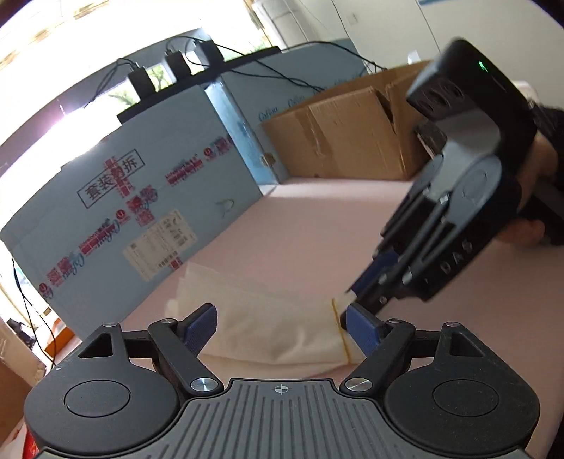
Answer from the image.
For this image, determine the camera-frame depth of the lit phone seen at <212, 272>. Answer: I can't spot any lit phone.
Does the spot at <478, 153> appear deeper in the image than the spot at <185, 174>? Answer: No
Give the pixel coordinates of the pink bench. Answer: <300, 226>
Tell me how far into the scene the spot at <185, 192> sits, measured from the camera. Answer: It's about 452 mm away.
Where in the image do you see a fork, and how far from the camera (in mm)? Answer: There isn't a fork in this view.
